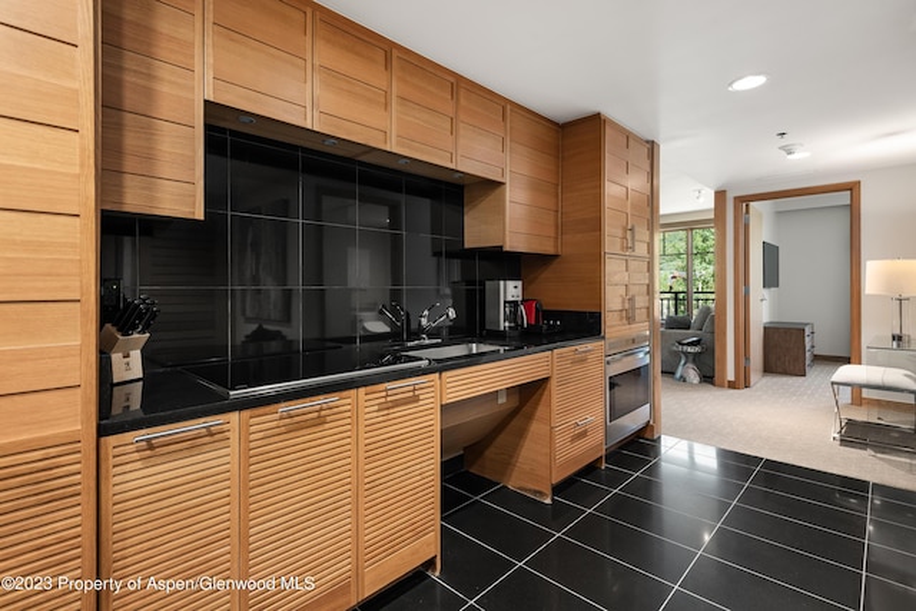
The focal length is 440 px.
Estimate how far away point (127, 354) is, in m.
1.458
